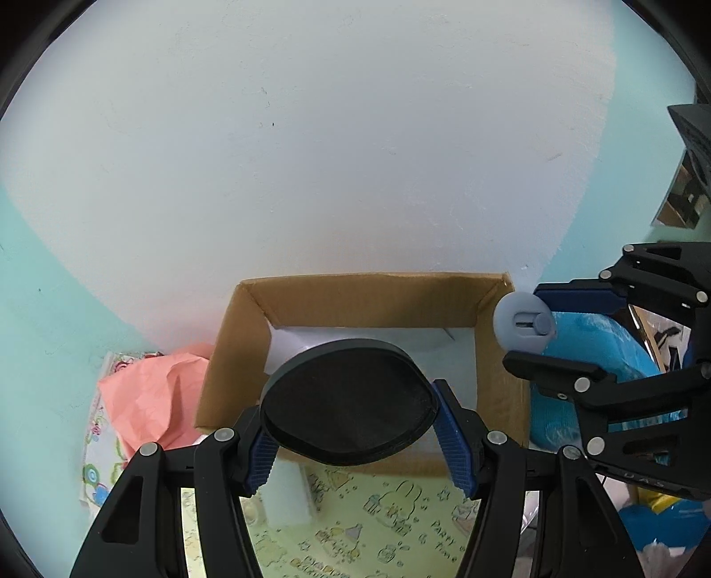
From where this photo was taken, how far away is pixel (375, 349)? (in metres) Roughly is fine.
It's 0.09 m away.

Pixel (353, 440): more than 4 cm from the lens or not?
yep

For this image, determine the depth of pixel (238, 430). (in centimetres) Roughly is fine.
That's 8 cm.

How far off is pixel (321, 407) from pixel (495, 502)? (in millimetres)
Just about 65 mm.

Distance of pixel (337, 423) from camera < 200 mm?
yep

